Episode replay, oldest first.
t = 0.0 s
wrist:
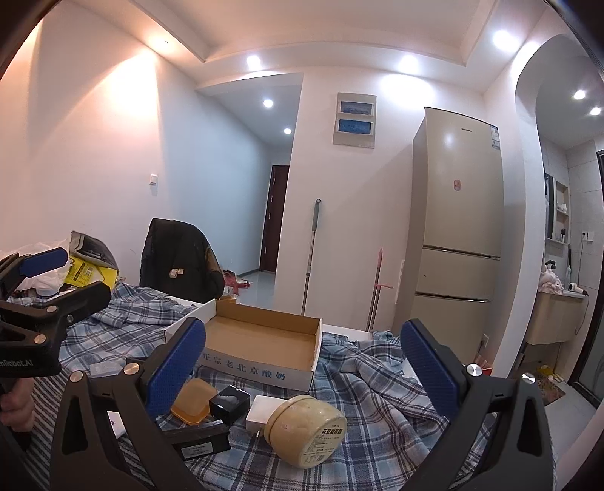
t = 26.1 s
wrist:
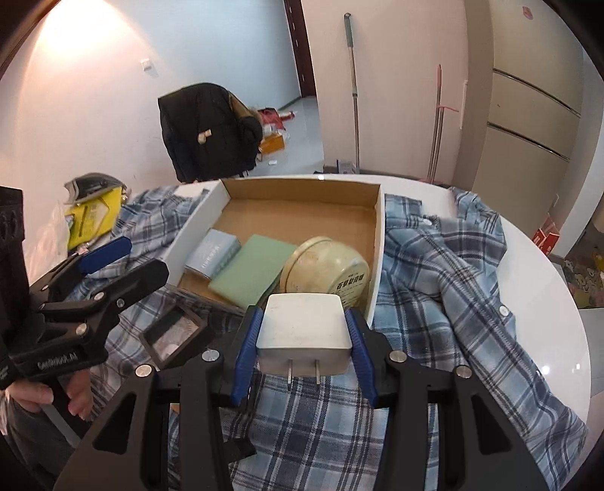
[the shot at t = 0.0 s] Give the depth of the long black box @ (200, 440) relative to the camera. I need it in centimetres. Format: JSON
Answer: {"result_cm": 14}
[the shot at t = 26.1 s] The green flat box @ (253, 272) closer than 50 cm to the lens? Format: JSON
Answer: {"result": true}
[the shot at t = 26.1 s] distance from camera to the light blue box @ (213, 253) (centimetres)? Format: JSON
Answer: {"result_cm": 27}
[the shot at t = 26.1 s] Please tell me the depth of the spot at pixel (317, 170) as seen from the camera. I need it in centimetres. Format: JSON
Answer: {"result_cm": 180}
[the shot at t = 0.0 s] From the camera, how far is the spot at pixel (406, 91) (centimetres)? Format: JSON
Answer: {"result_cm": 146}
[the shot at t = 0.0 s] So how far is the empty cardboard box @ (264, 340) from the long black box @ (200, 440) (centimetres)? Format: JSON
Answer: {"result_cm": 27}
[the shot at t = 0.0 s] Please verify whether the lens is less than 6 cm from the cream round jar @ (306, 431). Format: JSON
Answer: {"result": false}
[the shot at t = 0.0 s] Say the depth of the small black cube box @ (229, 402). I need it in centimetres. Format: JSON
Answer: {"result_cm": 21}
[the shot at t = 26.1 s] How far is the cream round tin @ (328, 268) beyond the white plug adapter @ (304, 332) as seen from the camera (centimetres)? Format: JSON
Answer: {"result_cm": 7}
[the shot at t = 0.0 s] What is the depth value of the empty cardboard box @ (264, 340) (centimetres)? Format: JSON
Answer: {"result_cm": 41}
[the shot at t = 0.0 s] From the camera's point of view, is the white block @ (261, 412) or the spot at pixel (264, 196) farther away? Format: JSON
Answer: {"result": "spot at pixel (264, 196)"}
